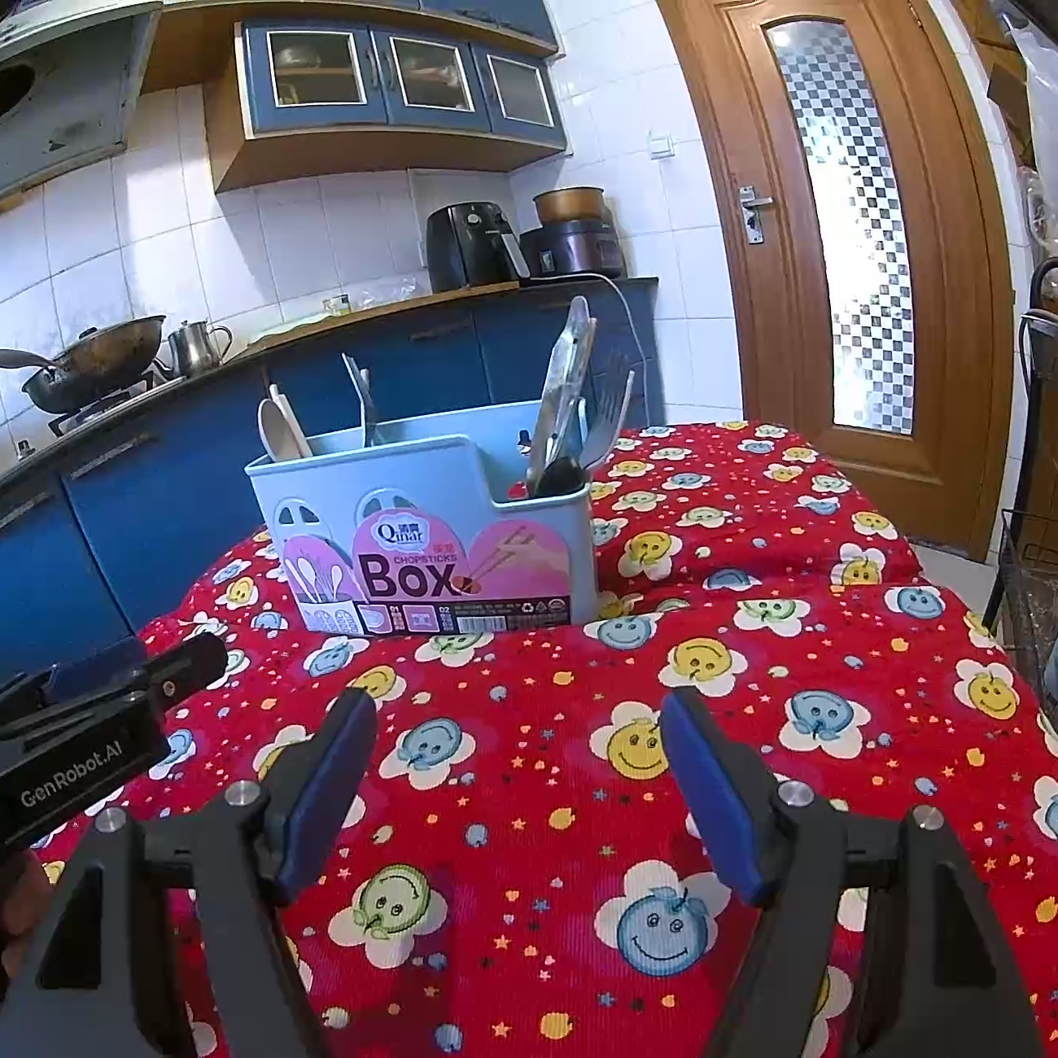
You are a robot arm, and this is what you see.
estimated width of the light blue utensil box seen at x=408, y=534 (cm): 12.7
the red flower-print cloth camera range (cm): 15.8
